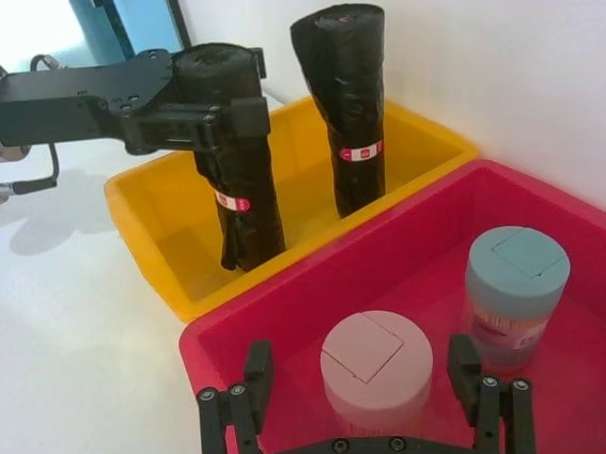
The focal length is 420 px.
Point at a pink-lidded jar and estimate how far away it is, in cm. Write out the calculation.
Location: (376, 358)
Edge pixels: (376, 311), (376, 426)
Size in pixels = 426 - 311 = 115 px
Actual size ≈ 5.2 cm
Depth = focal length * actual size / size in pixels = 420 * 5.2 / 115 = 19.0 cm
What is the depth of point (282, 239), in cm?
32.7
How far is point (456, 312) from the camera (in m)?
0.293
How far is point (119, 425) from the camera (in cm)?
26.3
